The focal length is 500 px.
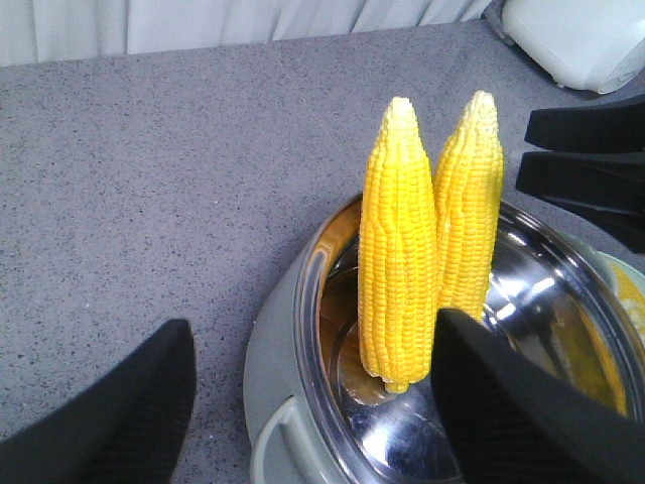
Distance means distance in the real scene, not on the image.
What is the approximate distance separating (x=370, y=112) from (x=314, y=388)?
40.3cm

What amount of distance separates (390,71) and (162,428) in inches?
23.62

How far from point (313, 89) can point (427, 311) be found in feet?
1.145

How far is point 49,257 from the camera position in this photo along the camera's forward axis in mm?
347

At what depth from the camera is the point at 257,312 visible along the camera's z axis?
38.0cm

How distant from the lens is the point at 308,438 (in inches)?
9.19

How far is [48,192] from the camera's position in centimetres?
37.5

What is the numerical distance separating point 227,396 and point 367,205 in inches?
6.35

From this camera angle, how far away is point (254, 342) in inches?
12.46

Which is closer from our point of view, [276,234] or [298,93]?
[276,234]

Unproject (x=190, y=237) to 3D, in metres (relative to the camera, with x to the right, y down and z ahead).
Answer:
(-0.096, 0.013, 0.401)

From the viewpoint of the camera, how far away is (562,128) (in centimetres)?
32.6

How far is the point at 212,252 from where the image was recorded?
40.0 centimetres

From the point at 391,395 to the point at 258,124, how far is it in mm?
291

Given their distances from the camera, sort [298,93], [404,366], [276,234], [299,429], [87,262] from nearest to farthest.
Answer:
[299,429] → [404,366] → [87,262] → [276,234] → [298,93]

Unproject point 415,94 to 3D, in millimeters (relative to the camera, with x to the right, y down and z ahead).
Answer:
(132, -159, 626)

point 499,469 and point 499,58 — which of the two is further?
point 499,58

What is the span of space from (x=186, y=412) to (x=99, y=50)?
0.454 metres

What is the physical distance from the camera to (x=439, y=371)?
112mm

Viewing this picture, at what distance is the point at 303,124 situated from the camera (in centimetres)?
53.0

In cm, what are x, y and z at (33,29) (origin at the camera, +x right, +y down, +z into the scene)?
(-24.1, -16.7, 43.8)

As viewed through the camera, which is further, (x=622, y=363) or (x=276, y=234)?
(x=276, y=234)

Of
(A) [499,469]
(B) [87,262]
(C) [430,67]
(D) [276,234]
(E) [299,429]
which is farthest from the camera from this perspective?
(C) [430,67]
